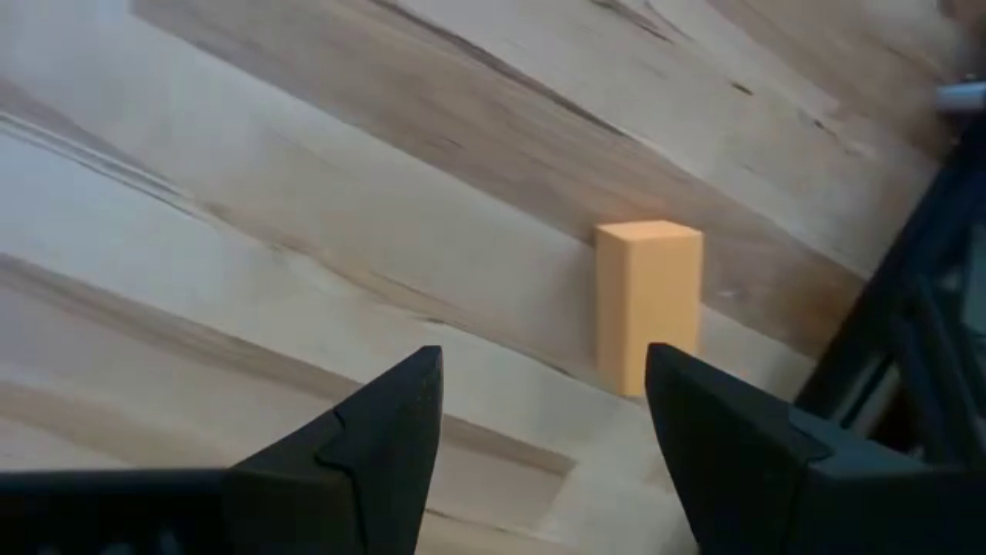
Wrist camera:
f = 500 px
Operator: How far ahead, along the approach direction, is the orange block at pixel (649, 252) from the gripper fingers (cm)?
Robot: 7.1
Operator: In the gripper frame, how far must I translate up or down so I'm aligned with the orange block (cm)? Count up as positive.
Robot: +0.3
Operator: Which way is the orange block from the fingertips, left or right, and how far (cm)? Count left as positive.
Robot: -4.1
